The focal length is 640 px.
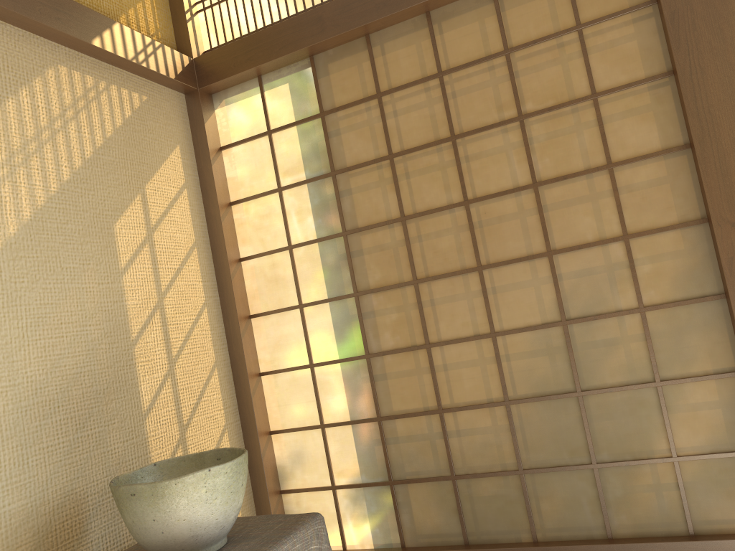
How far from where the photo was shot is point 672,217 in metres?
2.10

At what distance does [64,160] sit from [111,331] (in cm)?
58

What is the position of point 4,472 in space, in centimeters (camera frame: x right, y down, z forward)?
(-96, 52, 168)

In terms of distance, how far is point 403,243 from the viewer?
8.10 feet

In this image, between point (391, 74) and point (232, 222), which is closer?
point (391, 74)

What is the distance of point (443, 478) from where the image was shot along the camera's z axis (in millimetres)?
2400

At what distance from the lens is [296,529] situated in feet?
5.59

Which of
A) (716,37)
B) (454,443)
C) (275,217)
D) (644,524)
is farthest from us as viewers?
(275,217)

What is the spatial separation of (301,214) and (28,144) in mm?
1039

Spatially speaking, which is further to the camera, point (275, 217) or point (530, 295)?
point (275, 217)

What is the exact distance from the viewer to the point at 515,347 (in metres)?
2.30

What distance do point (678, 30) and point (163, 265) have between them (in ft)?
6.38

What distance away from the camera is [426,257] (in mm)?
2432

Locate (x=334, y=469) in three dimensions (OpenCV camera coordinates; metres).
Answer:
(-0.13, 0.79, 2.58)

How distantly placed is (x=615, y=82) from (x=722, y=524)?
58.8 inches

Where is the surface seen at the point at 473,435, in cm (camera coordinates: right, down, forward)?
(39, 59, 236)

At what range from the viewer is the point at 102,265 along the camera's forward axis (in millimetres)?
2134

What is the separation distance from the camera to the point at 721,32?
1965mm

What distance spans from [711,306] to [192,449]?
6.12 ft

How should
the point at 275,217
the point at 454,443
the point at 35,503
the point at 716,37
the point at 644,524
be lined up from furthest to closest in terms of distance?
the point at 275,217
the point at 454,443
the point at 644,524
the point at 716,37
the point at 35,503

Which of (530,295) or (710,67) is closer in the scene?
(710,67)

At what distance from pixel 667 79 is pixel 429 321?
116 centimetres

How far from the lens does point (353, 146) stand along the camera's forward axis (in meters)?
2.55
